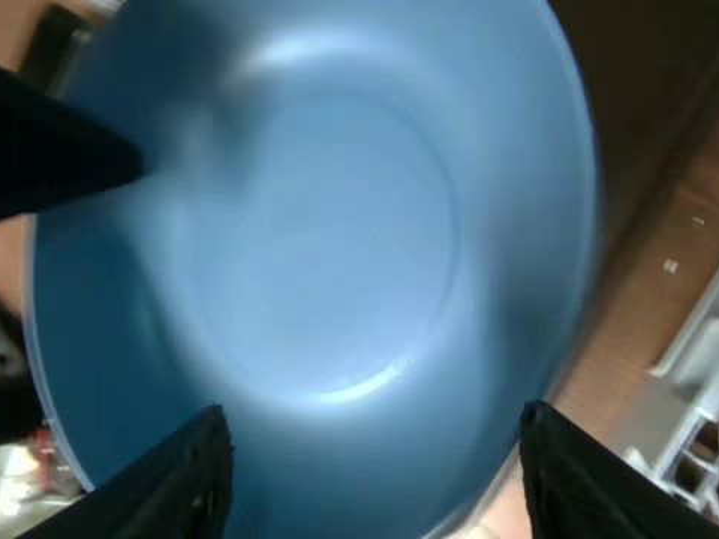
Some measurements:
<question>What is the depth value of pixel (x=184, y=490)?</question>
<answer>It's about 2.8 inches away.</answer>
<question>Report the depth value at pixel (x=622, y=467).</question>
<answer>Estimated at 2.8 inches.</answer>
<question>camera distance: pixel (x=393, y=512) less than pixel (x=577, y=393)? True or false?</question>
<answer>true</answer>
